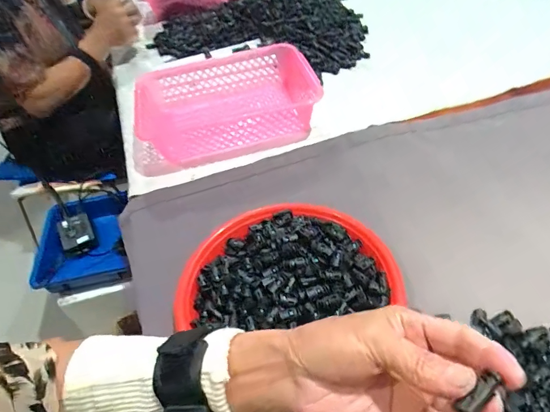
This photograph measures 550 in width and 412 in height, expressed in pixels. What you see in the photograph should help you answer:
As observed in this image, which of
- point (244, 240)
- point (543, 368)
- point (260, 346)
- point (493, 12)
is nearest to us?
point (260, 346)

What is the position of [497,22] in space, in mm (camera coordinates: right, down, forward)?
(561, -463, 985)

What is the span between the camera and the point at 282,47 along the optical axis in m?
0.761

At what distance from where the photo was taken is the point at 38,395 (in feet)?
0.891

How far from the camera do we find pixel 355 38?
870 millimetres

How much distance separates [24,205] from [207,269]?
0.787 meters

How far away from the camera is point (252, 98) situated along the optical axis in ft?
2.709

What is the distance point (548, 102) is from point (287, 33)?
557 millimetres

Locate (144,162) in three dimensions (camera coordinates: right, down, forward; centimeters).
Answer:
(-23.0, -7.6, 69.0)

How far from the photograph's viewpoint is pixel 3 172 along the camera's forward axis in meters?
1.075

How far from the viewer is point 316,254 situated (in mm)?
473

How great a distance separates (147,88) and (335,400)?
0.682 meters

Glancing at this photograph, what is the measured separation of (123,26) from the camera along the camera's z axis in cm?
97.3

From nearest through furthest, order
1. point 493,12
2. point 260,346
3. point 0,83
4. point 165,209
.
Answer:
point 260,346
point 165,209
point 0,83
point 493,12

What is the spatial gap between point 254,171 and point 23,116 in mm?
701

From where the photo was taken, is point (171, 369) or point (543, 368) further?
point (543, 368)

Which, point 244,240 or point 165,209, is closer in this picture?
point 244,240

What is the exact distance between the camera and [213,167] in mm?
656

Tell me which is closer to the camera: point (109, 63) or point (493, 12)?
point (493, 12)

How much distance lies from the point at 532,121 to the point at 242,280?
0.537m

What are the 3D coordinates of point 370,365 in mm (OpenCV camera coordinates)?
(52, 87, 214)

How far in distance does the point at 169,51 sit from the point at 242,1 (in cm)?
23.7

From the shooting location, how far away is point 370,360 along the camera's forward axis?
0.214 meters
